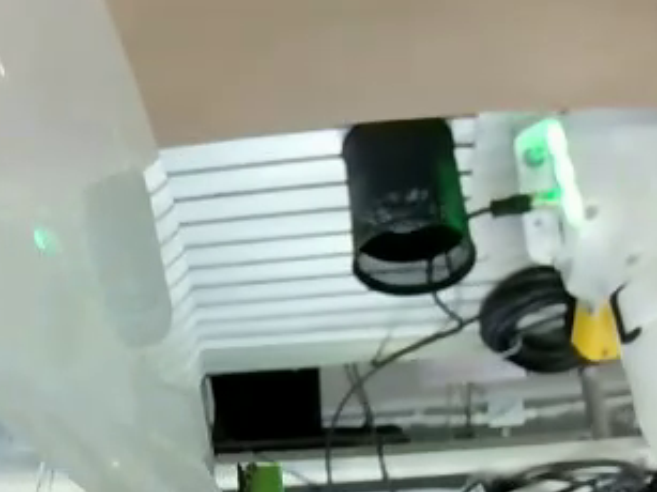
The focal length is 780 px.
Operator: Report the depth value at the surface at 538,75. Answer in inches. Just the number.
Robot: 12.3
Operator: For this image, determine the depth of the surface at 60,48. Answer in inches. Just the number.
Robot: 10.2
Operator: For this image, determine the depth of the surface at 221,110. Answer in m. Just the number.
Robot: 0.320
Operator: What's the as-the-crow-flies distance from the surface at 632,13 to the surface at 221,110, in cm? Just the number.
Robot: 17.3
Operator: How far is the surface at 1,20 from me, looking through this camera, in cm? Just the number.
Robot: 23.4
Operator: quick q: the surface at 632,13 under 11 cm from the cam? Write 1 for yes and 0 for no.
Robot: 0
